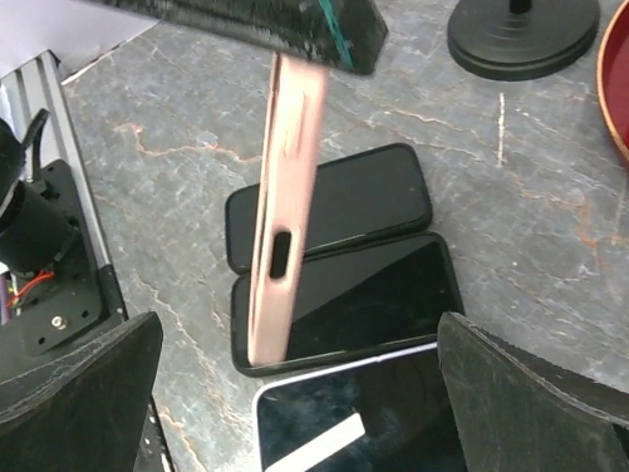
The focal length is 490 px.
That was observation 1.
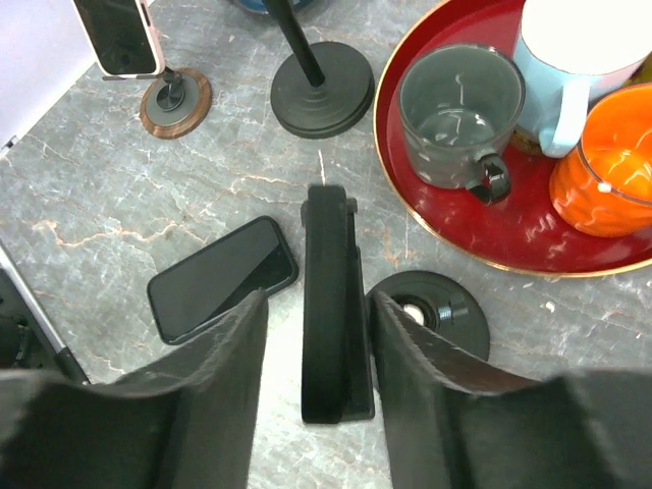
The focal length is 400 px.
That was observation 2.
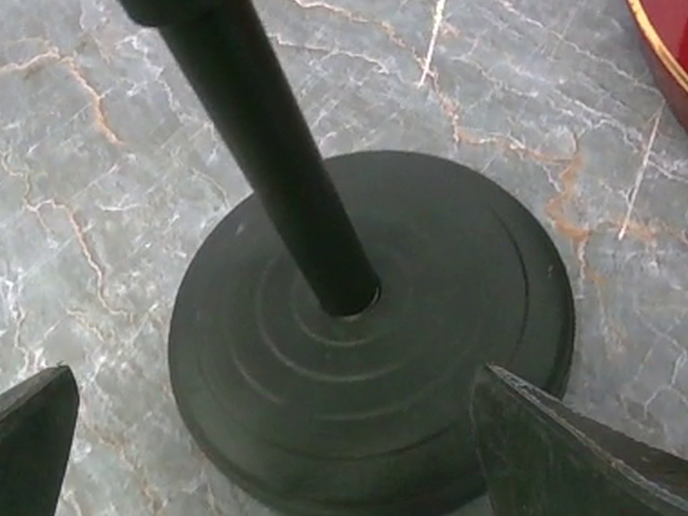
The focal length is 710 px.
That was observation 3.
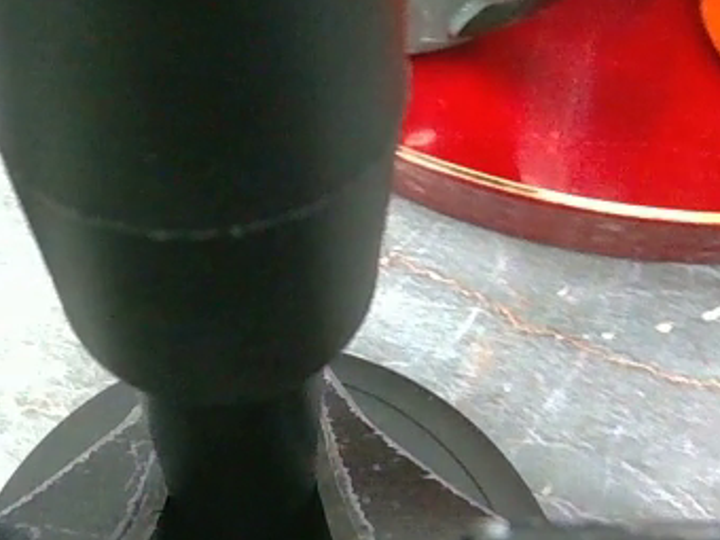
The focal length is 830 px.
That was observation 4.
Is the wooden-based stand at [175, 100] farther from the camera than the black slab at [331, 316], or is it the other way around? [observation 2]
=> the wooden-based stand
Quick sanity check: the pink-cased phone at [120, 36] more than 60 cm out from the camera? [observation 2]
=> no
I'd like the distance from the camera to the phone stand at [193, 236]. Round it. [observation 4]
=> 5 cm
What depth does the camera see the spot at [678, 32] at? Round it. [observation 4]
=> 24 cm
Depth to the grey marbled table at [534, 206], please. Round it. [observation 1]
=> 33 cm
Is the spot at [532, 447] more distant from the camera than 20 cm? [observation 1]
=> no
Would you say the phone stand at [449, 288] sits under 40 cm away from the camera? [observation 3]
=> yes
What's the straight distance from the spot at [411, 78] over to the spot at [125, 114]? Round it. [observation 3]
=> 11 cm
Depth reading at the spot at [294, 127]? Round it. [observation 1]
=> 13 cm
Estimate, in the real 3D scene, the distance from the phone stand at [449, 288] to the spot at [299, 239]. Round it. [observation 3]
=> 5 cm
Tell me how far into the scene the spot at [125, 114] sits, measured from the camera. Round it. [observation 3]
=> 28 cm
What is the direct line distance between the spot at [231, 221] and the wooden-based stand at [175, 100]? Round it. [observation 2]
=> 17 cm
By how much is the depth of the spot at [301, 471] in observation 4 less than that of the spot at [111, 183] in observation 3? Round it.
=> 17 cm
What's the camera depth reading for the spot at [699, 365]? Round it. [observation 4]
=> 19 cm
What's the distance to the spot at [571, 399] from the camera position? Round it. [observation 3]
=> 18 cm
